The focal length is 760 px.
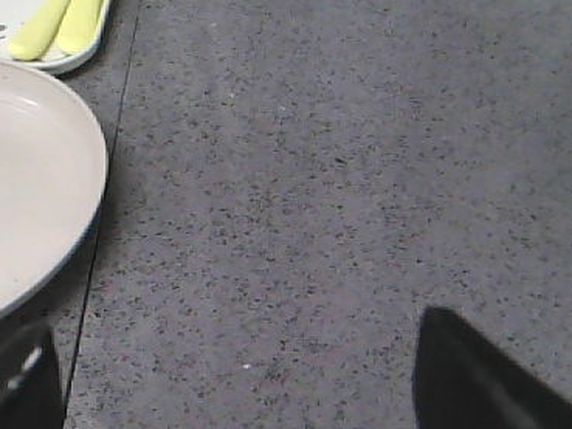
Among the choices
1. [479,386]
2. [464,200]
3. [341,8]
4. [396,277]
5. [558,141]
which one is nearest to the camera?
[479,386]

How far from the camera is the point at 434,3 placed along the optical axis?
518mm

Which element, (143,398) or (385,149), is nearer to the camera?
(143,398)

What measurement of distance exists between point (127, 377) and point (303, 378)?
0.073 m

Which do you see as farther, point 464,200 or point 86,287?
point 464,200

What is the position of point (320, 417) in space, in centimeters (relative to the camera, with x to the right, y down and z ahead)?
(1.3, 8.1, 31.3)

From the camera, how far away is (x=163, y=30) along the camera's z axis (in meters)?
0.485

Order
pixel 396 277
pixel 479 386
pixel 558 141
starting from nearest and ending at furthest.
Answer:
pixel 479 386
pixel 396 277
pixel 558 141

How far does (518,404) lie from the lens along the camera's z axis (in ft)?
0.290

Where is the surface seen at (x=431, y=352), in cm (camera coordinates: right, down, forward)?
(2.0, 1.9, 10.8)

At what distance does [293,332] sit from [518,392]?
250 millimetres

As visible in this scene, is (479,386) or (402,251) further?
(402,251)

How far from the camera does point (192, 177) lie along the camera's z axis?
15.63 inches

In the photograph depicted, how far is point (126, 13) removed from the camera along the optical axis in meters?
0.495

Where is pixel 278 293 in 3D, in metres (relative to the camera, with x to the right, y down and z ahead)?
(-0.004, 0.036, 0.351)

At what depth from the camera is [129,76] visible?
1.478ft

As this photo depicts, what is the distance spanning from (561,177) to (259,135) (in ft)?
0.526

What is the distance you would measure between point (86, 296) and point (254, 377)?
87mm

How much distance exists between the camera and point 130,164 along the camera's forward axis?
0.401m

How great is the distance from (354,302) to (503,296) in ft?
0.222

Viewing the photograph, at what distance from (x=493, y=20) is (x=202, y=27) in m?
0.192

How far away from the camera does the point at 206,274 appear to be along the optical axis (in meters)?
0.356

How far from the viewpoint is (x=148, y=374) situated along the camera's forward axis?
32.1cm
